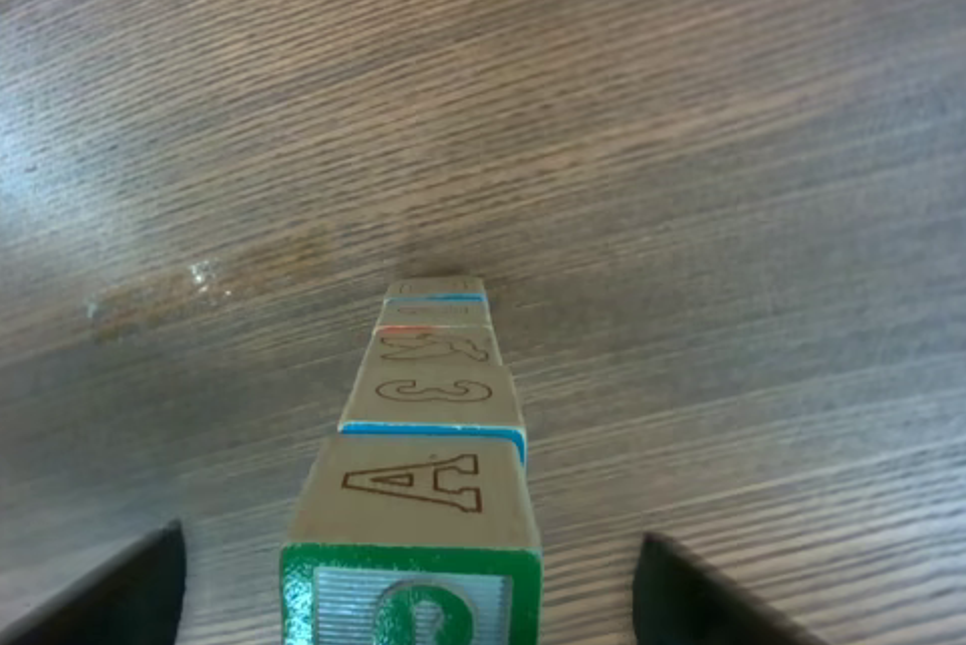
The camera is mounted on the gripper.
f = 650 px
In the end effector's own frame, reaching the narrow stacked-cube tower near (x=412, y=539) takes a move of 0.1 centimetres to the right, 1.9 centimetres up and 1.5 centimetres back.
